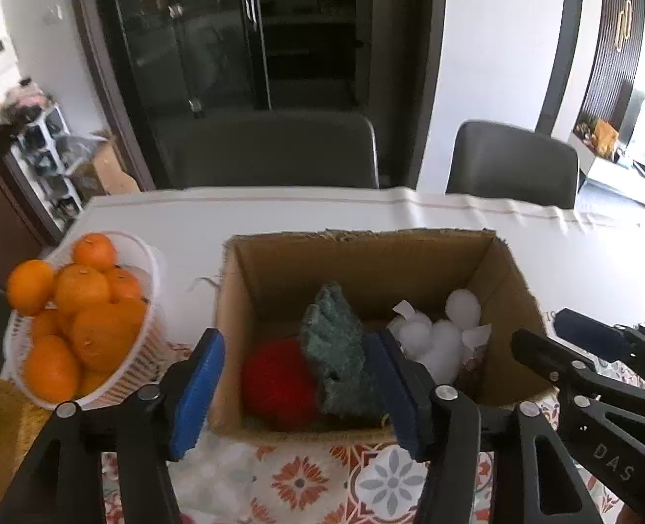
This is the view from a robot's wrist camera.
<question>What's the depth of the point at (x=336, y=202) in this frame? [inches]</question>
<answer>Roughly 19.0 in from the viewpoint.</answer>
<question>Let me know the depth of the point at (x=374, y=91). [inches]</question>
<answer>Roughly 51.6 in from the viewpoint.</answer>
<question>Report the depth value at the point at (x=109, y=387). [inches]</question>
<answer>8.4 in or so.</answer>
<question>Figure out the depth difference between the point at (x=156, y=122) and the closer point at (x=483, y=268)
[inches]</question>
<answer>40.1 in.</answer>
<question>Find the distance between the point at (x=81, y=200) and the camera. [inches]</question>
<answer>50.7 in, roughly.</answer>
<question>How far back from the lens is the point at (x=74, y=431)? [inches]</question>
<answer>Looks like 2.0 in.</answer>
